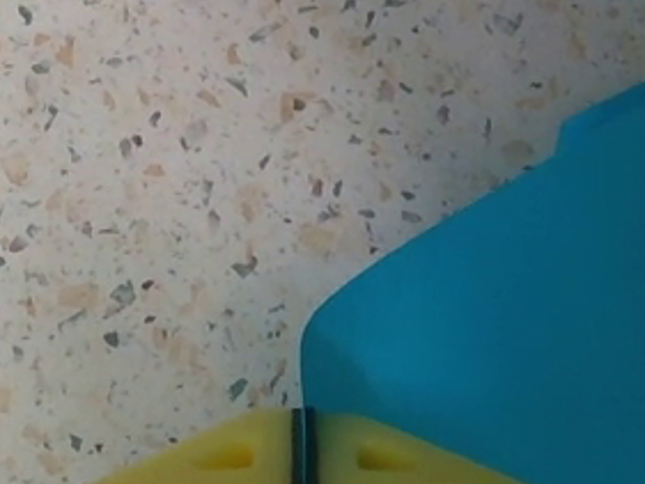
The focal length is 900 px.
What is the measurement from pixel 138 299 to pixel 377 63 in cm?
5.1

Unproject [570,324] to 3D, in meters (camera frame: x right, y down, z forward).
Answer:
(0.039, 0.013, 0.145)

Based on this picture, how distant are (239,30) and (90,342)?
5.1 cm

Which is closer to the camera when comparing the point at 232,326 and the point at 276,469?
the point at 276,469

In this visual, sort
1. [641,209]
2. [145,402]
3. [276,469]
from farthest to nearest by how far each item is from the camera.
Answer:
[641,209] → [145,402] → [276,469]

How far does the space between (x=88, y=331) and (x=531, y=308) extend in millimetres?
67

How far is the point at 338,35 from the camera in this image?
5.44 inches

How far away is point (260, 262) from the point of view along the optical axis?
0.133 metres

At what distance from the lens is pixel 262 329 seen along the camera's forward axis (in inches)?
5.21

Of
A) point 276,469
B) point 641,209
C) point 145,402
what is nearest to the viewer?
point 276,469

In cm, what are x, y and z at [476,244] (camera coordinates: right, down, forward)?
(2.4, 0.0, 14.2)

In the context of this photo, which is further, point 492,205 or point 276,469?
point 492,205

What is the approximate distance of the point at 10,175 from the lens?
0.125m

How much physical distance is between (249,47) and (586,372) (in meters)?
0.073

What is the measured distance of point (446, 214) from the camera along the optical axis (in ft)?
0.461

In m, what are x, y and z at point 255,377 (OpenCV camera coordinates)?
(-0.010, 0.019, 0.132)

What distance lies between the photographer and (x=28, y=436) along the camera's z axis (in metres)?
0.124

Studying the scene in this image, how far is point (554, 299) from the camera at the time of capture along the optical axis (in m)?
0.144

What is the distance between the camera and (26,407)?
124mm

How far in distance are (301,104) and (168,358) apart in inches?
1.66

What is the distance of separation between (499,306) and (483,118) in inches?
1.17

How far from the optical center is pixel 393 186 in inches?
5.47
